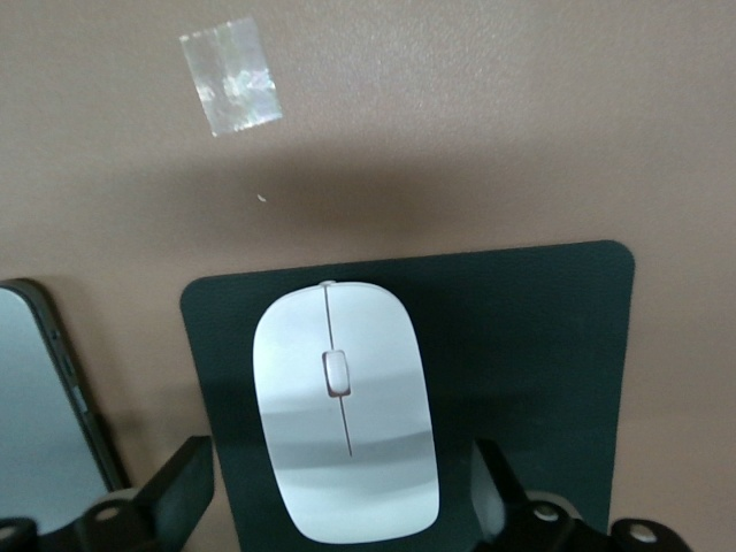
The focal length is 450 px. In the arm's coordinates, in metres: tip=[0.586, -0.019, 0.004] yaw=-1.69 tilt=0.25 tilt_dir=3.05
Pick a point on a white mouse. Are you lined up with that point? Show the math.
White mouse: at (345, 409)
Going straight down, the gripper lands at: (343, 449)
Error right in the picture ≈ 0.002 m
Error up in the picture ≈ 0.020 m
Picture right, in the arm's axes = (cos(yaw), sin(yaw)) = (cos(-1.69), sin(-1.69)) = (-0.119, -0.993)
Picture up, in the arm's axes = (-sin(yaw), cos(yaw)) = (0.993, -0.119)
Move = error right × picture right + error up × picture up = 0.002 × (-0.119, -0.993) + 0.020 × (0.993, -0.119) = (0.020, -0.004) m
Goal = tip + move = (0.586, -0.019) + (0.020, -0.004) = (0.606, -0.023) m
Length of the move = √(0.020² + (-0.004)²) = 0.02040 m
Lined up (within 0.02 m)? 0.02040 ≥ 0.02, so no
